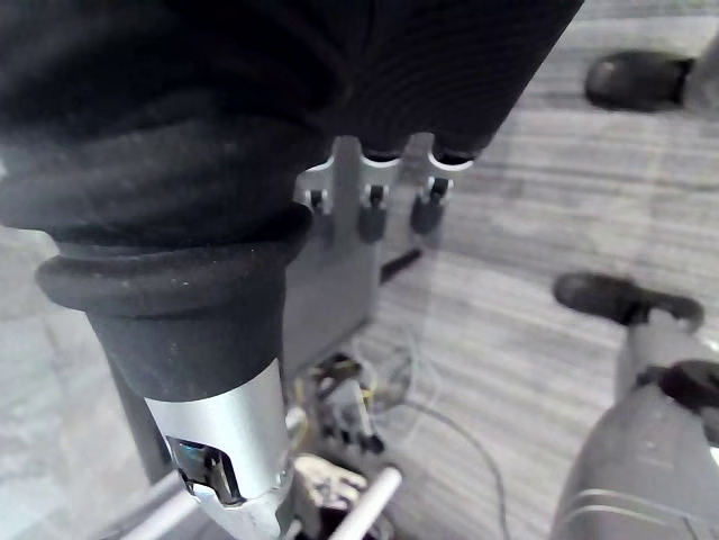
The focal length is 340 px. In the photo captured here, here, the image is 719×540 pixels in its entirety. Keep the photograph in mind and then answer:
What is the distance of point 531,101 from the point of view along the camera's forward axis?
517 millimetres

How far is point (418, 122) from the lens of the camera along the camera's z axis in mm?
90

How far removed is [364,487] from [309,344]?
2.682 feet

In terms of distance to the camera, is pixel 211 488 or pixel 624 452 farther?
pixel 624 452

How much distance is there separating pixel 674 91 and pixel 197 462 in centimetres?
63.6

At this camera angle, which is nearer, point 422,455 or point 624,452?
point 624,452

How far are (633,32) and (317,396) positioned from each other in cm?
103.5

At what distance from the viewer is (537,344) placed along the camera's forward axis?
0.639 meters

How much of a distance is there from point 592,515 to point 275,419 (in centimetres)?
24.4

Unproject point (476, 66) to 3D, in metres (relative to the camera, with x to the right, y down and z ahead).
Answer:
(0.029, -0.047, 0.074)

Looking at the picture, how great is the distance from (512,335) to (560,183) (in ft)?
0.959

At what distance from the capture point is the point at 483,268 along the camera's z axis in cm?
65.1

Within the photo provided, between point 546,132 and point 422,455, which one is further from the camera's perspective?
point 422,455

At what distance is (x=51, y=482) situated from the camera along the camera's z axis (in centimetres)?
67.7

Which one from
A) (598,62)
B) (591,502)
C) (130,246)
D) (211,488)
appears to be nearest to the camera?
(130,246)

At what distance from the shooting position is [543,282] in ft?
1.959

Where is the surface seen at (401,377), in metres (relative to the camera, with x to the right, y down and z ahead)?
(0.140, 0.249, 0.870)

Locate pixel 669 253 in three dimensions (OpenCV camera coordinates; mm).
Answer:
(466, -39, 480)

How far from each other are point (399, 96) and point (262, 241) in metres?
0.050

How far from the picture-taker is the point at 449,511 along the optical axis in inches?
36.83

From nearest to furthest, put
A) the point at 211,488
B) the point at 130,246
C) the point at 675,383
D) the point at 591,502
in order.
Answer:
the point at 130,246, the point at 211,488, the point at 591,502, the point at 675,383

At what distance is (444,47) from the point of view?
0.067 meters

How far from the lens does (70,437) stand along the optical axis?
683mm
